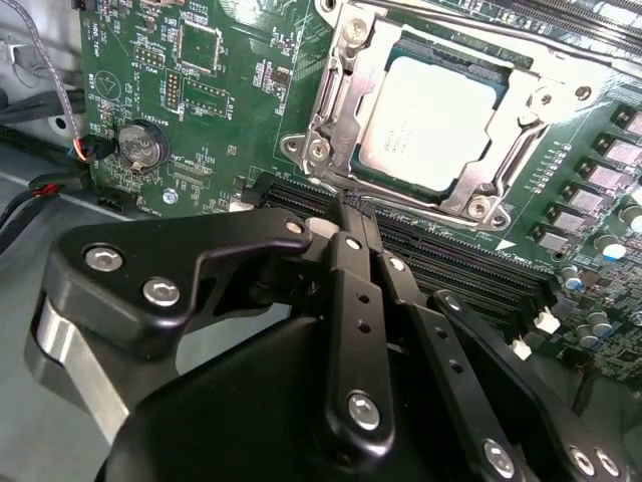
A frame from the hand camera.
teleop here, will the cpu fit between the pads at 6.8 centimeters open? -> yep
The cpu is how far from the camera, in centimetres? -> around 14.5 centimeters
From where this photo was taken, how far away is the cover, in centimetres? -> around 14.3 centimeters
